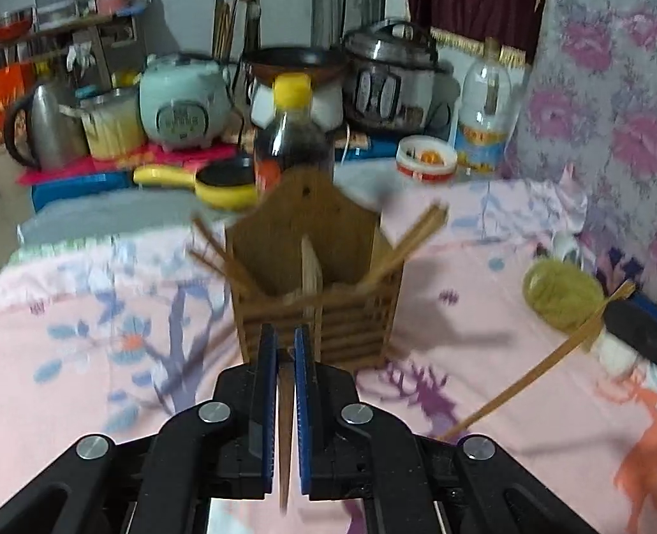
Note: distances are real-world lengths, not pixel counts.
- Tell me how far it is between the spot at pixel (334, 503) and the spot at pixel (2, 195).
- ~205.5 centimeters
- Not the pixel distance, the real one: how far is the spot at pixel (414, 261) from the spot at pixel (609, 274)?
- Approximately 28.4 centimeters.
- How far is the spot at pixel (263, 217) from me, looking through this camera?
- Somewhere near 33.3 centimeters.
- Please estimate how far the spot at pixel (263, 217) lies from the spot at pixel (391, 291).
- My estimate is 12.8 centimeters.
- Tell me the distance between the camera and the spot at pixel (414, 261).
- Estimated at 53.8 centimeters.
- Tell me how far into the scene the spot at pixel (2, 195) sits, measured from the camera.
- That's 142.8 centimeters.
